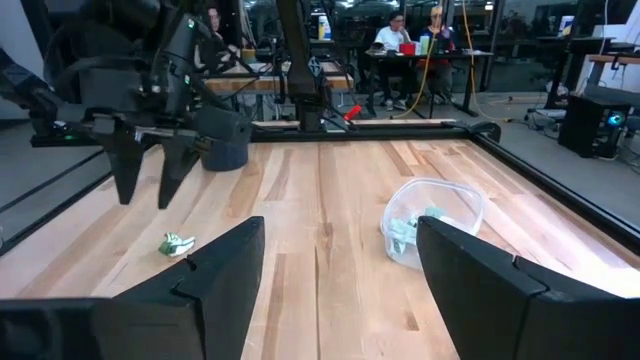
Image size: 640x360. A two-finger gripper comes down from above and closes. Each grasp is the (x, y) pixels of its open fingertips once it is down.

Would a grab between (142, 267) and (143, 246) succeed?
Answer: No

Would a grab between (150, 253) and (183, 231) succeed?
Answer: No

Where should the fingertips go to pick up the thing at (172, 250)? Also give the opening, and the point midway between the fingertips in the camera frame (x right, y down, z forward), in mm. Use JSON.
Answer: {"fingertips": [[163, 266], [183, 234]], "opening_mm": 62, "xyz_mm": [-167, 81, 377]}

